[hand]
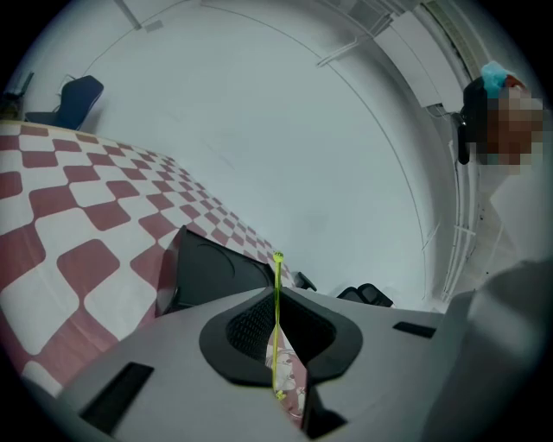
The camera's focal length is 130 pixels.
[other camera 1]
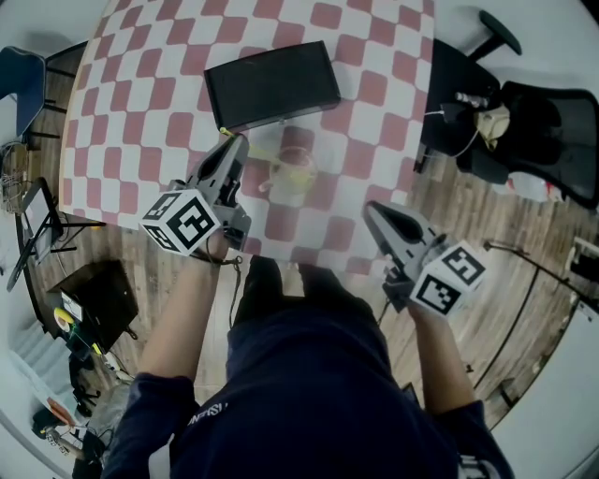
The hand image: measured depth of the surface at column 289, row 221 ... 88 centimetres
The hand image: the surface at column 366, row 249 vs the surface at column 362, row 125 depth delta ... 28 centimetres
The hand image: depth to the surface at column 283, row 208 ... 85 centimetres
